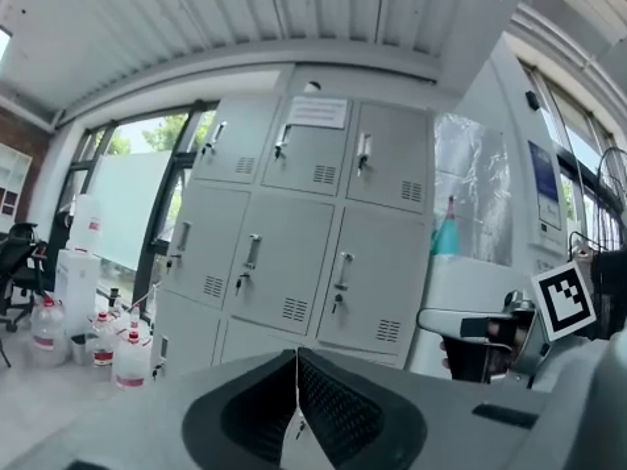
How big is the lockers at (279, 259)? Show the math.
Real size ≈ 41.8 cm
Edges: (264, 324), (294, 197)
Size in the image = √((294 − 264)² + (324 − 197)²) = 130 px
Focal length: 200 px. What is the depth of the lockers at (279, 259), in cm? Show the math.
Depth = focal length × real size ÷ size in the image = 200 × 41.8 ÷ 130 = 64.3 cm
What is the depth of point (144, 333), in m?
1.194
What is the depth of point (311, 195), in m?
0.627
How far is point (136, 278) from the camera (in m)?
1.478
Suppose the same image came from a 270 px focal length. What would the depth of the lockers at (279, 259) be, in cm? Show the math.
Depth = focal length × real size ÷ size in the image = 270 × 41.8 ÷ 130 = 86.8 cm
